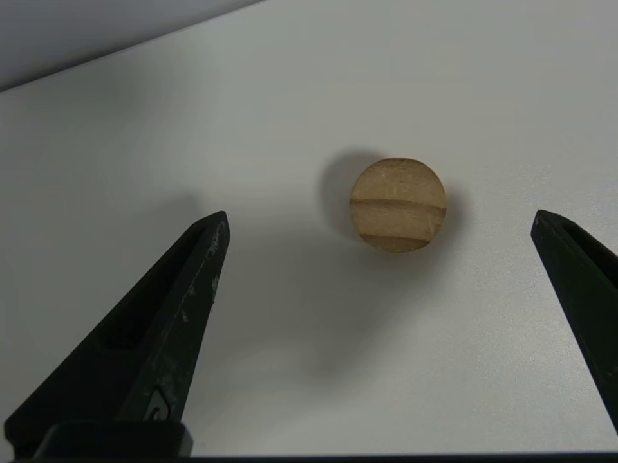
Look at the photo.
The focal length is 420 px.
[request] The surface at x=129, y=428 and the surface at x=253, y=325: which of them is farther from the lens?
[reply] the surface at x=253, y=325
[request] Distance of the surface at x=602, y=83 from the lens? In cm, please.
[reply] 15.3cm
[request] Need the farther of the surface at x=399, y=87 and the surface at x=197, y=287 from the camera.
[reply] the surface at x=399, y=87
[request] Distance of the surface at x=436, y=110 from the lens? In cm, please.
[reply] 16.0cm
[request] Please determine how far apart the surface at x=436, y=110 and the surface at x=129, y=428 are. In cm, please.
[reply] 14.6cm
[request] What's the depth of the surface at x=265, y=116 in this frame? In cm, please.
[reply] 16.7cm
